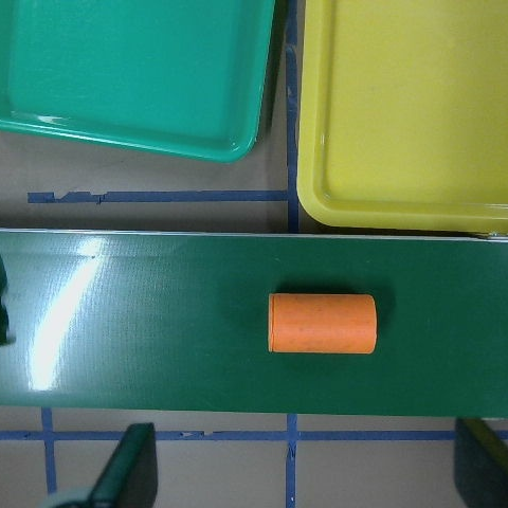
Relative to my gripper, is the orange cylinder on the left or the right?
1: right 2: left
=> 1: right
How far should the end effector advance along its axis to be level with the orange cylinder?
1: 0.066 meters 2: 0.037 meters 3: 0.210 meters 4: 0.117 meters
=> 3: 0.210 meters
